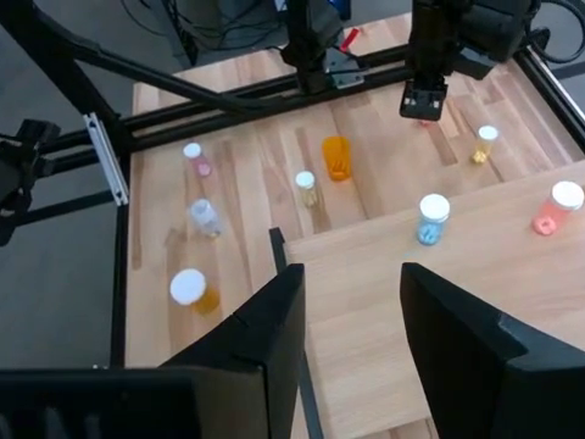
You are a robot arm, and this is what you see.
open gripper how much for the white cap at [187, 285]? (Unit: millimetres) 46 millimetres wide.
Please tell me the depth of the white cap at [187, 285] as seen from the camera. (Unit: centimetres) It's roughly 50.8 centimetres from the lens.
